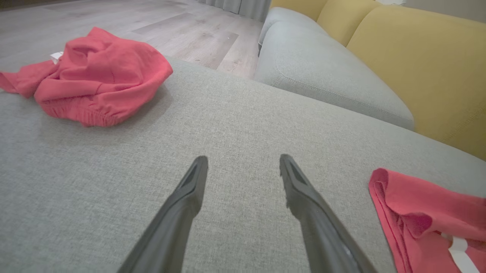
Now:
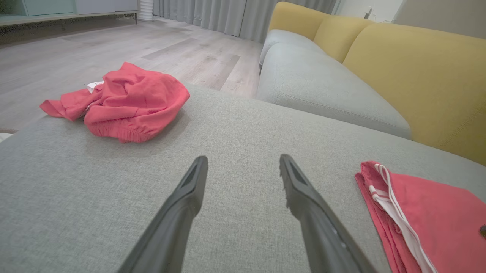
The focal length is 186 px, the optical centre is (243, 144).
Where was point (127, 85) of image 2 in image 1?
[90, 53]
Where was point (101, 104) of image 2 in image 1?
[57, 77]
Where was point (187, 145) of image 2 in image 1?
[167, 131]
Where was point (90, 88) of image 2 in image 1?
[54, 59]
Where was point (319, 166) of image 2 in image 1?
[322, 161]
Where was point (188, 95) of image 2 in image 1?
[170, 70]
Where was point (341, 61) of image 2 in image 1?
[345, 44]
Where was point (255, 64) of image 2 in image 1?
[254, 44]
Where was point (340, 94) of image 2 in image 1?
[344, 79]
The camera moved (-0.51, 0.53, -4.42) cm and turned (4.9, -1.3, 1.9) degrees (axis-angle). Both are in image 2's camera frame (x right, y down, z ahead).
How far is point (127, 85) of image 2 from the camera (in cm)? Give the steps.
In image 1: (90, 53)
Lens distortion: too large to triangulate
Depth by eye ~ 24.1 cm
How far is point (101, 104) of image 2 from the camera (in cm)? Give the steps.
In image 1: (57, 77)
Lens distortion: too large to triangulate
Depth by eye ~ 23.9 cm
